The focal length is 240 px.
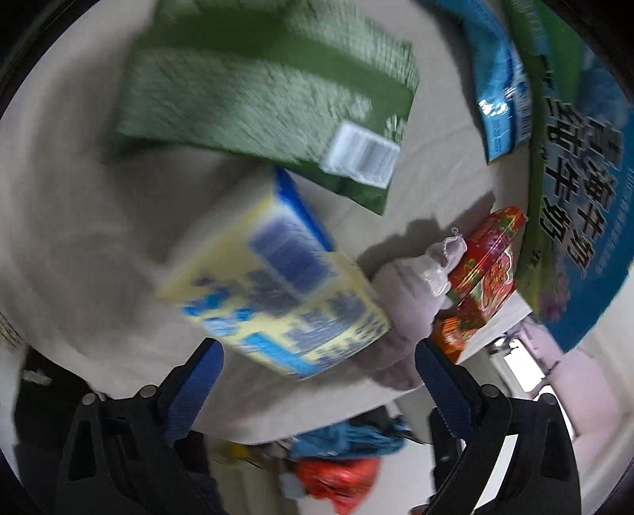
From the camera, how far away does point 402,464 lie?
4.065ft

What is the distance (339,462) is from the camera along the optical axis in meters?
1.143

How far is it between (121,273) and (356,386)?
246 mm

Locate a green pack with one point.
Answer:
(262, 99)

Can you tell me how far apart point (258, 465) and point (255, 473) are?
10.2 centimetres

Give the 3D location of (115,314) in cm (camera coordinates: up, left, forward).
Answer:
(-2.9, 12.9, 11.2)

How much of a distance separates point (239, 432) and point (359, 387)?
20.1 cm

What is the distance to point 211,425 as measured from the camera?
0.251 m

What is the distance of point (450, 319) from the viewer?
0.674 ft

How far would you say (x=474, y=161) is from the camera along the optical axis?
122mm

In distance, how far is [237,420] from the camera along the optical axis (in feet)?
0.810

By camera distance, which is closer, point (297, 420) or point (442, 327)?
point (442, 327)

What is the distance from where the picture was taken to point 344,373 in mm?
212

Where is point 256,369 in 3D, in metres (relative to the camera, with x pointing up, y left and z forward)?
(-0.077, 0.048, 0.172)

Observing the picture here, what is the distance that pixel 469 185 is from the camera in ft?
0.435

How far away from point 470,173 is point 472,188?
12mm
